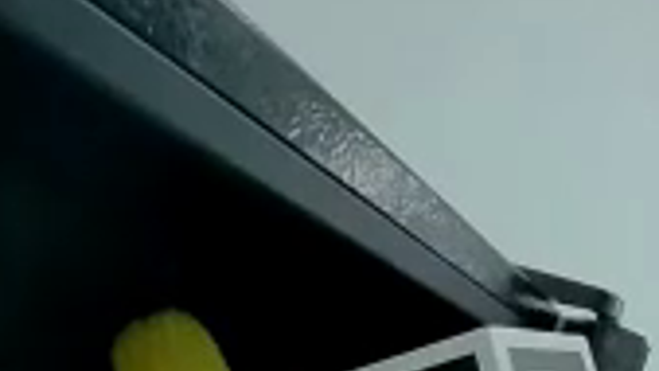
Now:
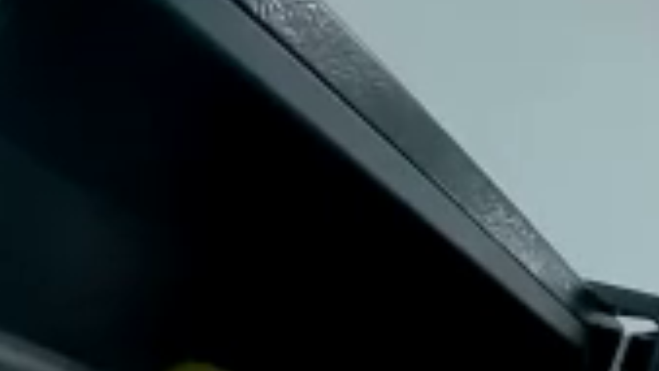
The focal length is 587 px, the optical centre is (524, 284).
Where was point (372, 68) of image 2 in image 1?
[308, 92]
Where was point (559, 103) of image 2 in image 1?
[486, 39]
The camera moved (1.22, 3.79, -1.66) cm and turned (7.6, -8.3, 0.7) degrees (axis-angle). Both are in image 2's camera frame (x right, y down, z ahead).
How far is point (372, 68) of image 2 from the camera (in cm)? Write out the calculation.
In image 1: (308, 92)
Lens distortion: too large to triangulate
Estimated depth ≈ 17.6 cm
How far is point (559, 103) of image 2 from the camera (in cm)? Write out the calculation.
In image 1: (486, 39)
Lens distortion: too large to triangulate
Estimated depth ≈ 108.4 cm
